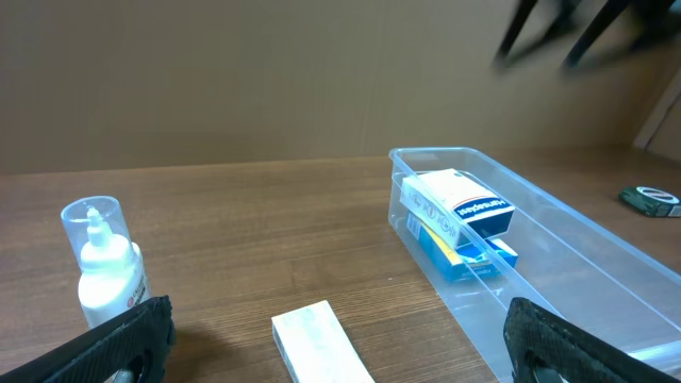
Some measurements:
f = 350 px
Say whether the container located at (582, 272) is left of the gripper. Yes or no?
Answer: no
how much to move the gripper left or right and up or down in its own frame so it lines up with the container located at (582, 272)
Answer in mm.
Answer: 229 millimeters right and 139 millimeters down
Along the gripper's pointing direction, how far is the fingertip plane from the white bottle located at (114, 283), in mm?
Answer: roughly 92 millimeters
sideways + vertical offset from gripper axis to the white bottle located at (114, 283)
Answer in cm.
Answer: 13.8 centimeters left and 7.0 centimeters down
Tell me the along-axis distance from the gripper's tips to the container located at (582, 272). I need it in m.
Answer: roughly 0.187 meters
